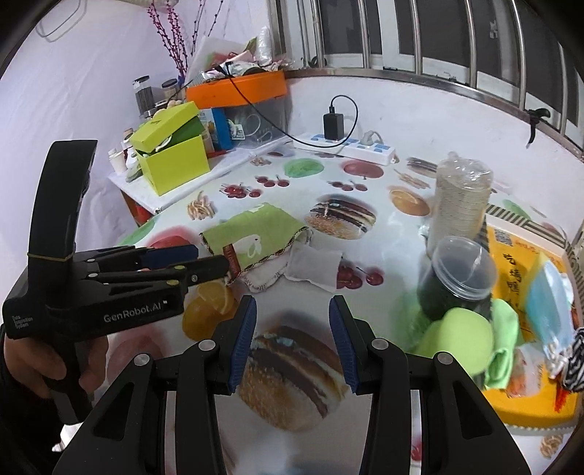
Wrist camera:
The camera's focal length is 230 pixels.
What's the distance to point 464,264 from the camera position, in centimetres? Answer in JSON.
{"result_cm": 15.4}

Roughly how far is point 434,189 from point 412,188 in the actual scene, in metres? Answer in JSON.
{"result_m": 0.050}

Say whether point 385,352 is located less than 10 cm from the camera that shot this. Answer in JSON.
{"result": true}

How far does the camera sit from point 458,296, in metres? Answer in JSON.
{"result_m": 0.142}

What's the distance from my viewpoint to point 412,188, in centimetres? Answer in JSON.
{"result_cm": 36.3}

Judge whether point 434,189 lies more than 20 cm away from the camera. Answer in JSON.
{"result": true}

